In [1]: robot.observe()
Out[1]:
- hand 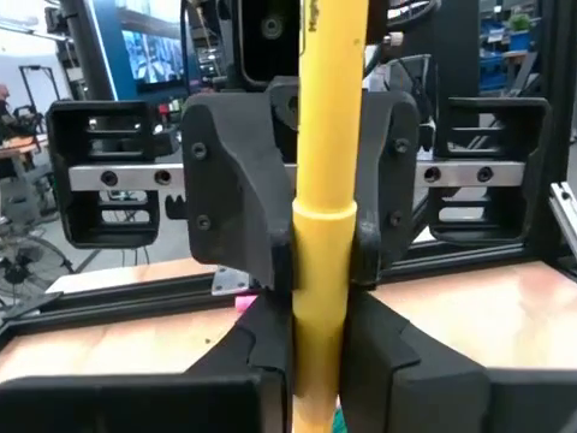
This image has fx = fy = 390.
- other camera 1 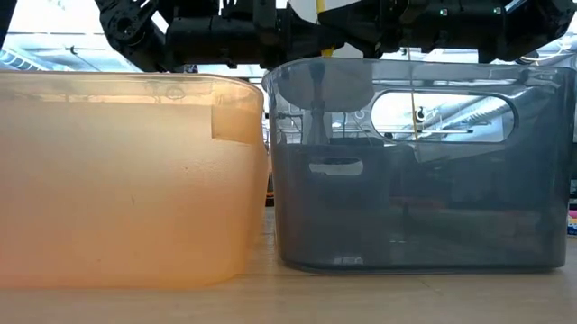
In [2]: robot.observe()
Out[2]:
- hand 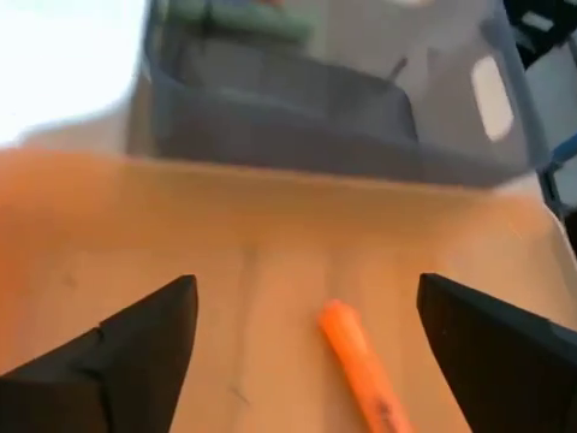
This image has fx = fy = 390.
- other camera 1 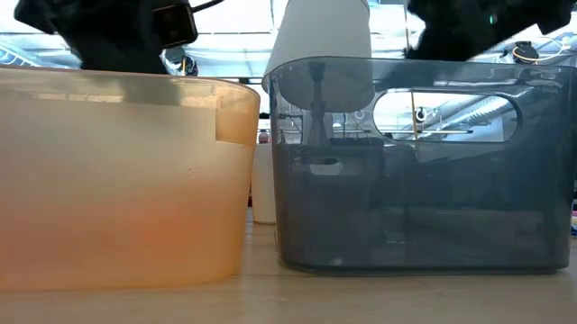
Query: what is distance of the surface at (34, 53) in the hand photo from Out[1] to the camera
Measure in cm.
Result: 474.4 centimeters.
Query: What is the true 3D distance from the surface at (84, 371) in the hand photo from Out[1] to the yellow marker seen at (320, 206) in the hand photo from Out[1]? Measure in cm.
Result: 45.3 centimeters.
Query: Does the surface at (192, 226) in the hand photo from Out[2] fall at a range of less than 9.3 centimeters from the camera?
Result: Nope.
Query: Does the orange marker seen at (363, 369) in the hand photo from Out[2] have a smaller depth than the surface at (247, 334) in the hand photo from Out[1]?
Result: Nope.
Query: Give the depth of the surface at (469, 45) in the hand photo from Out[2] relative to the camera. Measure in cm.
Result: 25.2 centimeters.
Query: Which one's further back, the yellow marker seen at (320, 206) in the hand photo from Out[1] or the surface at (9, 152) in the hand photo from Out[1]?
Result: The surface at (9, 152) in the hand photo from Out[1].
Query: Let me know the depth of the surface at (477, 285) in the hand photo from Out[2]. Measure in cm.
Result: 22.6 centimeters.
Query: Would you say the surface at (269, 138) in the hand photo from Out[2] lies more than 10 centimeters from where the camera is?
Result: Yep.
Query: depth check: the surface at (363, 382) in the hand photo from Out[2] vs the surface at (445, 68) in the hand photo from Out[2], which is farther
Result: The surface at (445, 68) in the hand photo from Out[2].
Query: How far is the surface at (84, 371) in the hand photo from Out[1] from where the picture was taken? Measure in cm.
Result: 42.0 centimeters.
